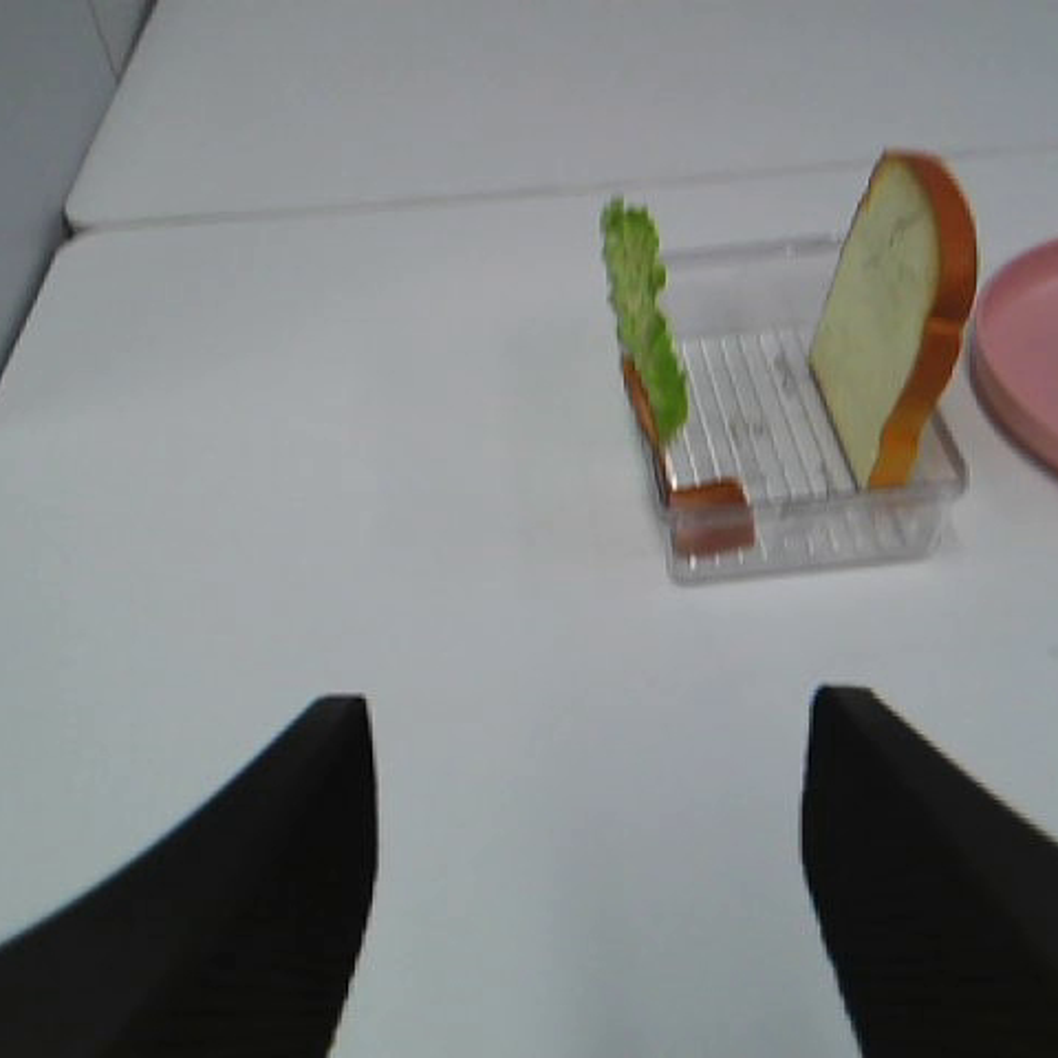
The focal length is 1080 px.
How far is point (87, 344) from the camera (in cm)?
62.9
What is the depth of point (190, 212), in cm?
72.7
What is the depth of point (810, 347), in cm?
60.5
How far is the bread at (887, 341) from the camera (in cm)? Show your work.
Actual size ≈ 14.4 cm
Opposite edges: (850, 464), (942, 165)
Size in the image = √((942 - 850)² + (464 - 165)²) = 313 px
Distance = focal length · actual size / size in the image = 1080 · 14.4 / 313 = 49.7 cm
